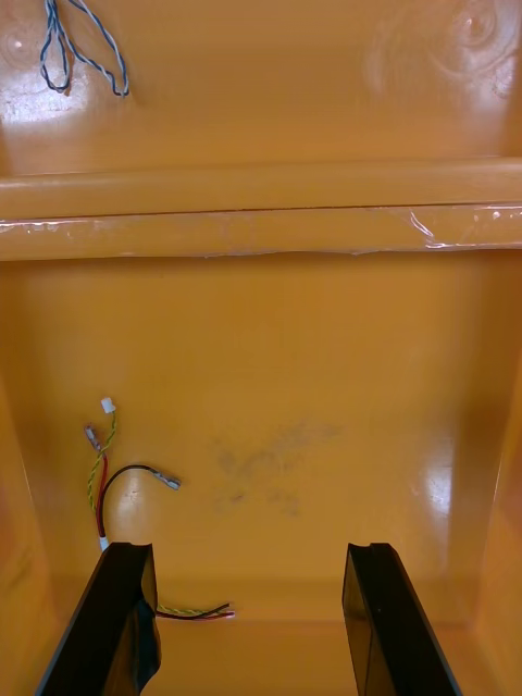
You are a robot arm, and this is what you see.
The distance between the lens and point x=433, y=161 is 15.2 centimetres.
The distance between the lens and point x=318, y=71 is 19.8 centimetres.
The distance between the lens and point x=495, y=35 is 19.2 centimetres.
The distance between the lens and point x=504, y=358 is 23.9 centimetres.
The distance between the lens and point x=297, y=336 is 24.0 centimetres.
